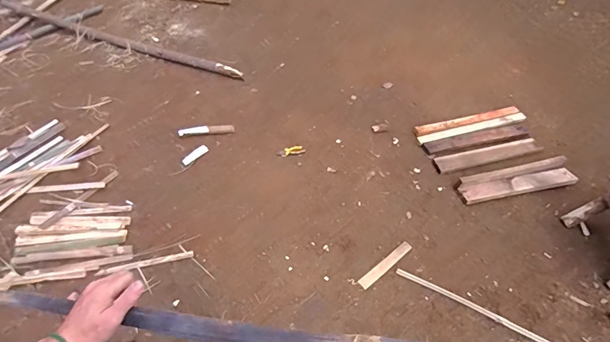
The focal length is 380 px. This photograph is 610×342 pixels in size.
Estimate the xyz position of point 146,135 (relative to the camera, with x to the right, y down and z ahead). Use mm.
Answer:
(-843, -189, 2000)

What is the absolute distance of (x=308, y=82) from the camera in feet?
7.962

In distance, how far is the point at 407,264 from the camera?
1.686 m

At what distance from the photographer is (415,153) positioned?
2.127m

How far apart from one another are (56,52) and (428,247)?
251.1 centimetres

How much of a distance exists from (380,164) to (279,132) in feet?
1.951

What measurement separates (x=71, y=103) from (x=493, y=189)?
7.631ft

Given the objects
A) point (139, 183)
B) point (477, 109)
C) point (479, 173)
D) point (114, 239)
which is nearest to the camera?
point (114, 239)

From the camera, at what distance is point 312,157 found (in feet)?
6.672

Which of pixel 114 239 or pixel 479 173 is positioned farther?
pixel 479 173

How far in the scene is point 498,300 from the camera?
1.654 metres

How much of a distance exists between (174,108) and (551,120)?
2.277 meters

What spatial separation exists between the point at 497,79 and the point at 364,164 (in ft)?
4.191

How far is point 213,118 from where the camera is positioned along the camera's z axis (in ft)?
6.991

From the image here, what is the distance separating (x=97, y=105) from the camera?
82.44 inches

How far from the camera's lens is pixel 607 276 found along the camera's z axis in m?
1.787

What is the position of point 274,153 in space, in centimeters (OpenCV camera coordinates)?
(-16.7, -9.7, 204.0)

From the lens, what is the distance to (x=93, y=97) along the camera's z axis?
2126 mm

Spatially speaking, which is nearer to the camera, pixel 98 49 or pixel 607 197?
pixel 607 197

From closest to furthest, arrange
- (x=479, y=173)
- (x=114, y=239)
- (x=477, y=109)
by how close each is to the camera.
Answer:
(x=114, y=239), (x=479, y=173), (x=477, y=109)

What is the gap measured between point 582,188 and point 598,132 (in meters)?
0.477

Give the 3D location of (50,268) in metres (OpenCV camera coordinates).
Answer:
(-1.026, 0.393, 1.516)
